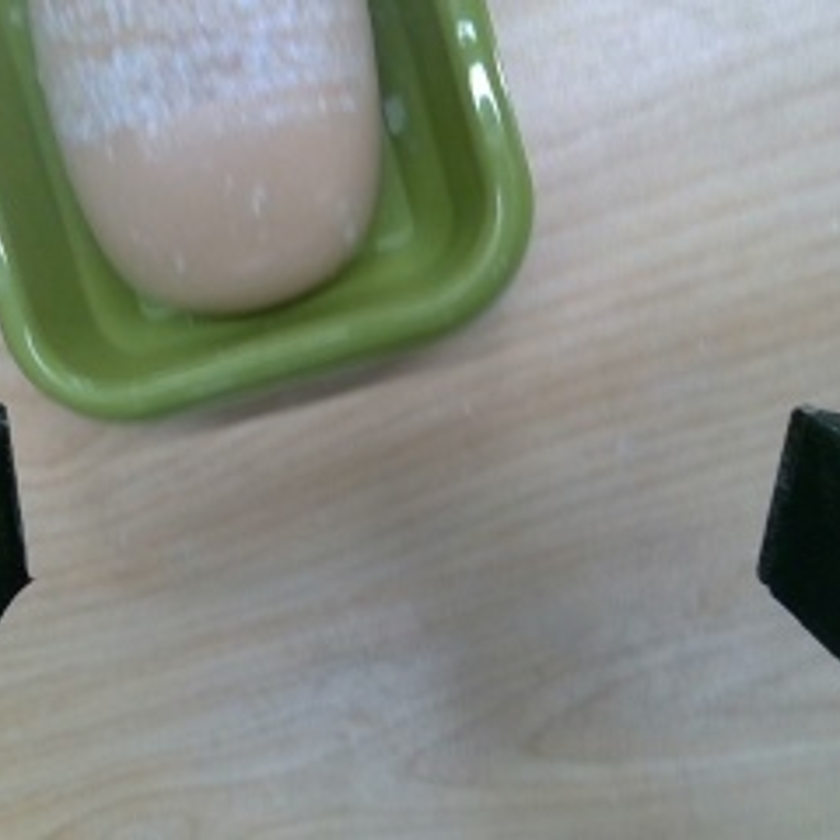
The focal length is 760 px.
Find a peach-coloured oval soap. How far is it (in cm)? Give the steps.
Location: (211, 96)
Edges: (64, 155), (376, 155)
Size in the image = 376 - 64 = 312 px
True size ~ 5.3 cm
Distance from the camera = focal length * true size / size in the image = 760 * 5.3 / 312 = 12.9 cm
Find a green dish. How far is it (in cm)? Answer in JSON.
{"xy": [124, 358], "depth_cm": 14.0}
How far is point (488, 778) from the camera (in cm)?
17.3
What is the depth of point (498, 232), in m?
0.121
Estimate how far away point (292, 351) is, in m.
0.131
